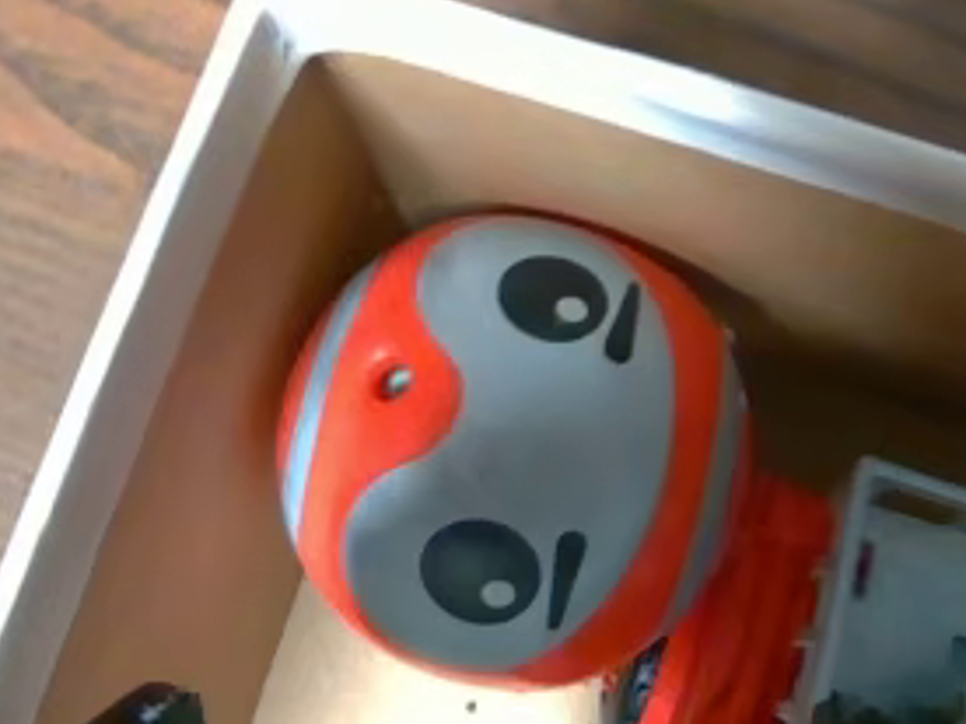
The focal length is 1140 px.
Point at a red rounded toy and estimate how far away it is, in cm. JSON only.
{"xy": [512, 442], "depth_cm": 11.6}
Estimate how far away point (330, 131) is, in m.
0.12
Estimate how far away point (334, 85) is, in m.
0.11
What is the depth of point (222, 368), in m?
0.12
